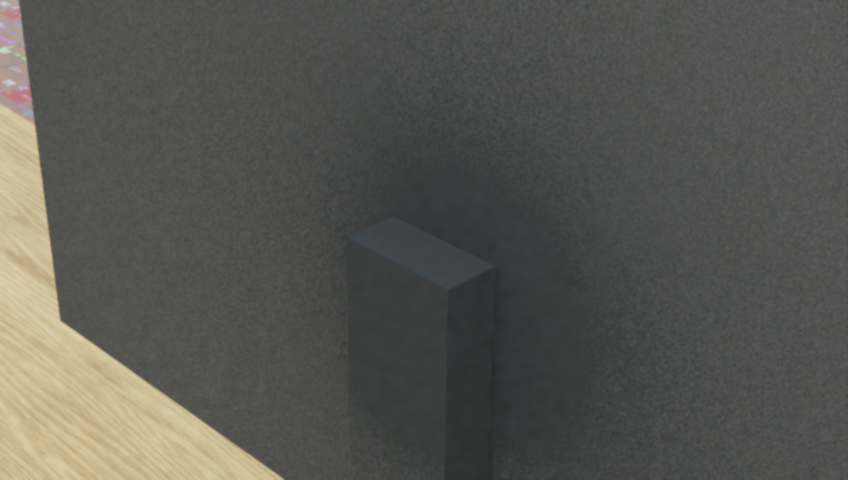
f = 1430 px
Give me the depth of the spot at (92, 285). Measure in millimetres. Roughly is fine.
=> 778 mm.
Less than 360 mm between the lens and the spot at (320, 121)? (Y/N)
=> N.
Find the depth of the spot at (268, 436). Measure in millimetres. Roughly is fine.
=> 694 mm.
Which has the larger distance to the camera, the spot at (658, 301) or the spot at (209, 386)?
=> The spot at (209, 386).
